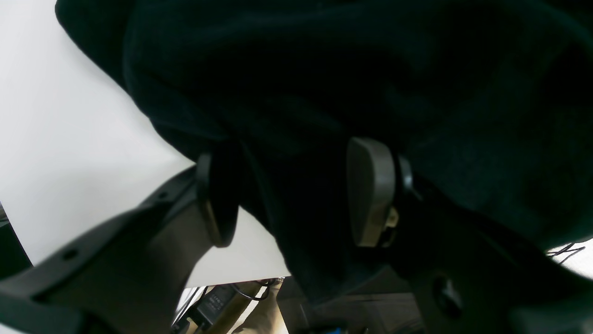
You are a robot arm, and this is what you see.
**The spot at (296, 31) vs the spot at (145, 226), which is nearer the lens?**
It looks like the spot at (145, 226) is nearer.

